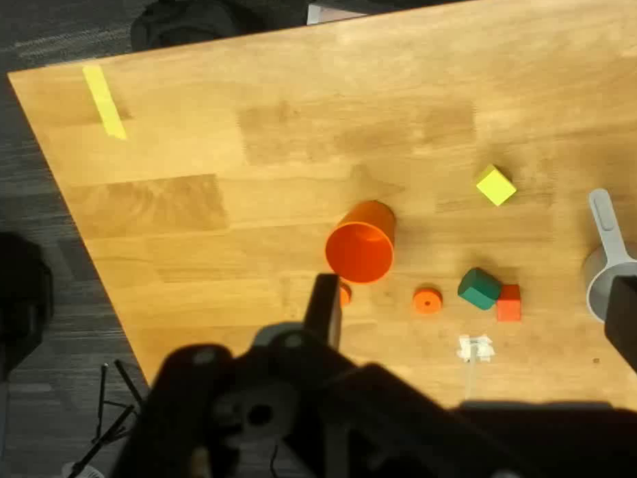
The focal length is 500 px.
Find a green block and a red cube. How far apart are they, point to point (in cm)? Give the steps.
Green block: at (479, 288), depth ≈ 58.5 cm
Red cube: at (510, 294), depth ≈ 60.3 cm
Difference across the image ≈ 4.1 cm
Depth difference = 60.3 − 58.5 = 1.8 cm
Distance = √(difference across the image² + depth difference²) = √(4.1² + 1.8²) = 4.5 cm
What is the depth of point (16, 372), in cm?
202.9
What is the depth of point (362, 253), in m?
0.593
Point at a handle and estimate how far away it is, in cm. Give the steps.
Position in the image: (598, 198)
Edges: (597, 189), (618, 262)
Span in pixels = √((618 − 597)² + (262 − 189)²) = 76 px
Physical span ≈ 8.0 cm
Depth = focal length × physical span ÷ span in pixels = 500 × 8.0 ÷ 76 = 52.6 cm
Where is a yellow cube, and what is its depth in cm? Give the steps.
Position in the image: (495, 185)
Edges: (482, 172), (507, 198)
Span in pixels = √((507 − 482)² + (198 − 172)²) = 36 px
Physical span ≈ 4.0 cm
Depth = focal length × physical span ÷ span in pixels = 500 × 4.0 ÷ 36 = 55.6 cm
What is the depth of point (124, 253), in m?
0.701
